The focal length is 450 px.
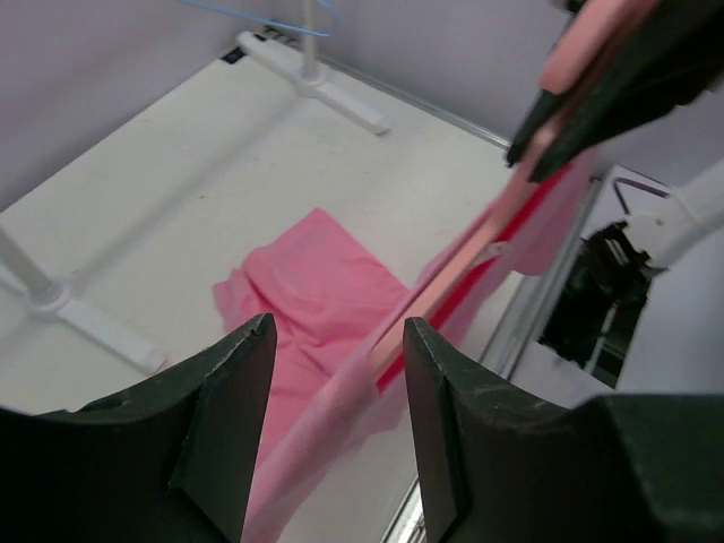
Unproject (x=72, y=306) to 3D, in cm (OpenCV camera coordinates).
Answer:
(-36.5, 3.9, 57.2)

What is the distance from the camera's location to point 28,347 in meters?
0.56

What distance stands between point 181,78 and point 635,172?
83.9 centimetres

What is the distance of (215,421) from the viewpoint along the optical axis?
0.296 feet

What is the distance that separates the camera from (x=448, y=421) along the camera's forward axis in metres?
0.08

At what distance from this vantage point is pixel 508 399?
0.255 ft

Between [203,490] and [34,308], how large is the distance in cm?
60.7

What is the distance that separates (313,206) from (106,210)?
0.32 meters

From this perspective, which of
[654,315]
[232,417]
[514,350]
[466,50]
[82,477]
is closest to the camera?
[82,477]

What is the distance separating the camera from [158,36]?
0.74m

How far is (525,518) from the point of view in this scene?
5.1 cm

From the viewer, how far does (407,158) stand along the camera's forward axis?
29.97 inches

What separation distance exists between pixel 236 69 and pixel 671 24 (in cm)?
84.6

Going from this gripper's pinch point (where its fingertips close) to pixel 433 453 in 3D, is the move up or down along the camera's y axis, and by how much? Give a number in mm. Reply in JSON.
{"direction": "down", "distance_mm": 20}

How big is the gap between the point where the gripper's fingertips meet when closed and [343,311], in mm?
447

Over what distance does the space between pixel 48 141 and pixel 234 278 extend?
14.81 inches

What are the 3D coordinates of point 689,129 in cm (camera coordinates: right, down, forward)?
(51.9, -22.6, 67.8)

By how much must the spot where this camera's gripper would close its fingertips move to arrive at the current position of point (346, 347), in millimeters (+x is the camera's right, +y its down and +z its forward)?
(-3, 74, 411)

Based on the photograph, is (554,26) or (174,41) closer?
(554,26)

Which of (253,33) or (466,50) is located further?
(253,33)

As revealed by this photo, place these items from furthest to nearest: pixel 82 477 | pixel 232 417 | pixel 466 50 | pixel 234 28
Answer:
pixel 234 28, pixel 466 50, pixel 232 417, pixel 82 477

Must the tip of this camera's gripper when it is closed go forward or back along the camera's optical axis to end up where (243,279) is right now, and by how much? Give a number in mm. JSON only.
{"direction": "forward", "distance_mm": 454}

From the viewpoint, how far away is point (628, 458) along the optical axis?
3.2 cm

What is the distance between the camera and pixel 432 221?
2.292 ft

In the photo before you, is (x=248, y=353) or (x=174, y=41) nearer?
(x=248, y=353)

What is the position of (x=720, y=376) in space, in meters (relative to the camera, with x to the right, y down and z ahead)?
(0.503, 0.138, 0.602)

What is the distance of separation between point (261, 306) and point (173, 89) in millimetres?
490
